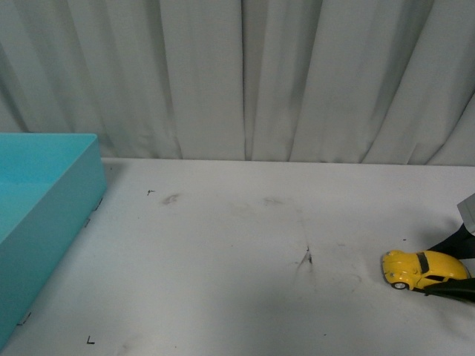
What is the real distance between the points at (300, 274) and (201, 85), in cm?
32.6
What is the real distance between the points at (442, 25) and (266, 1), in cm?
24.4
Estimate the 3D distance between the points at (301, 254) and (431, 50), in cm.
34.9
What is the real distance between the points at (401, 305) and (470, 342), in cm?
7.1
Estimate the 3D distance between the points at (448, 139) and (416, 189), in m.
0.124
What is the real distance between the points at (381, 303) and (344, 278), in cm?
4.9
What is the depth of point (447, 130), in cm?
53.5
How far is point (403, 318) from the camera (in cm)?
33.6
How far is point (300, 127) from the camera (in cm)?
52.0
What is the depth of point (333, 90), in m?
0.470
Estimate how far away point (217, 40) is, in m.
0.426
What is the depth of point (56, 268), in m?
0.384
